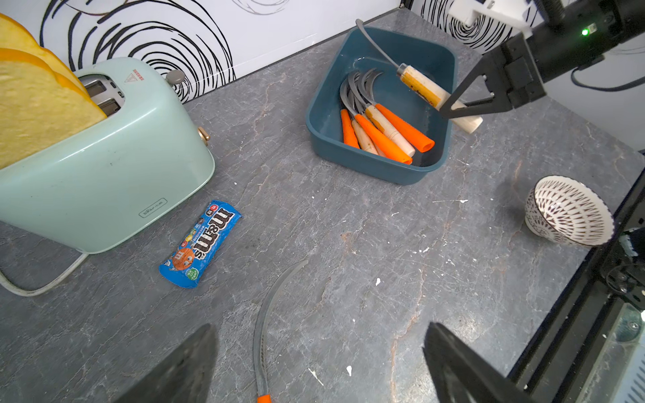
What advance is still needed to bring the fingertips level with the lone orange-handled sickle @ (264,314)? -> The lone orange-handled sickle @ (264,314) is 15.5 cm ahead.
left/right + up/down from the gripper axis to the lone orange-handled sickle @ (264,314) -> The in-plane displacement from the gripper axis to the lone orange-handled sickle @ (264,314) amounts to 7.8 cm to the left and 18.6 cm down.
